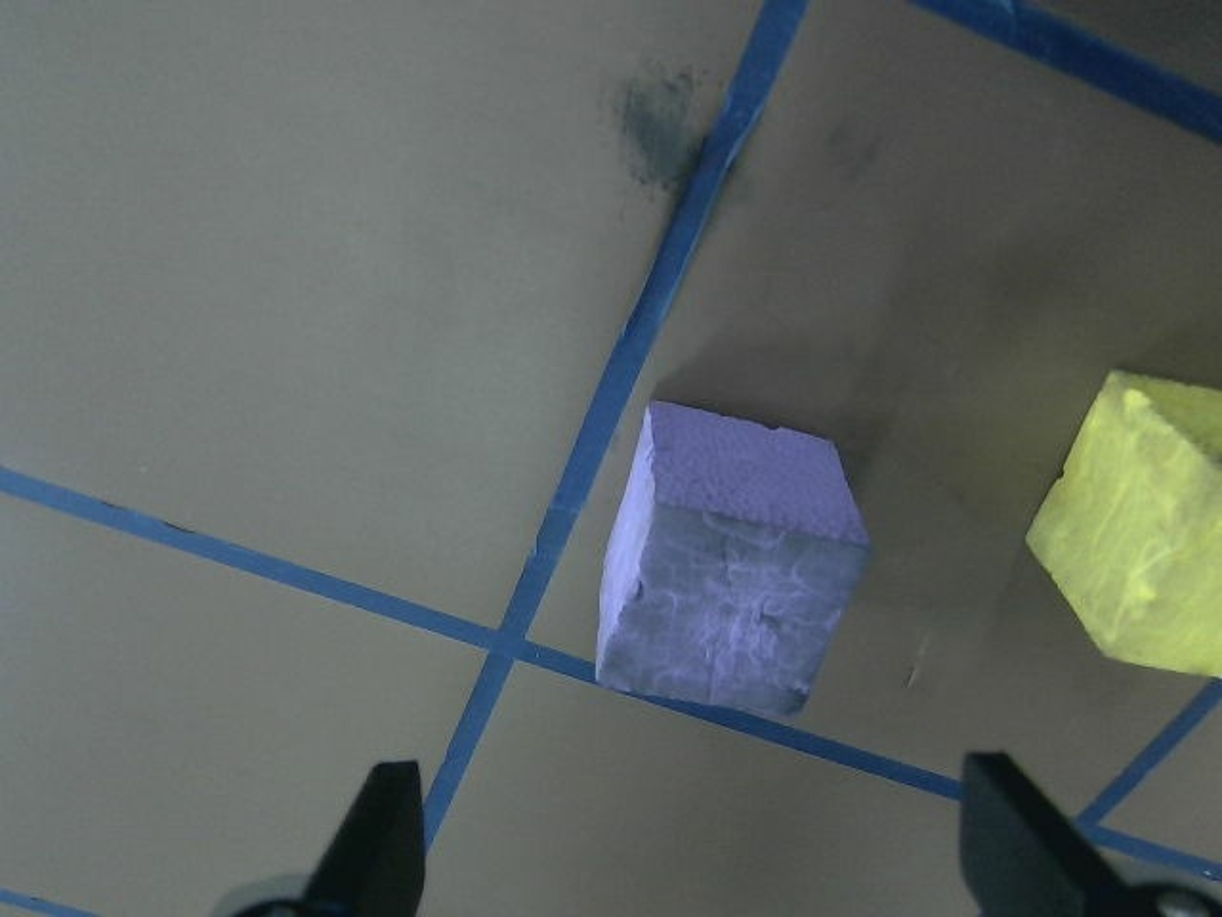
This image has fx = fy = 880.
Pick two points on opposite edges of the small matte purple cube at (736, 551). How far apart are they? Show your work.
Real size ~ 8.2 cm
Endpoints: (702, 704), (765, 426)
Size in the image = sqrt((765 - 702)**2 + (704 - 426)**2) = 285 px
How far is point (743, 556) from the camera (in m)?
0.224
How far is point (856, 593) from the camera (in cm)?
29.9
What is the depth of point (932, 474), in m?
0.276
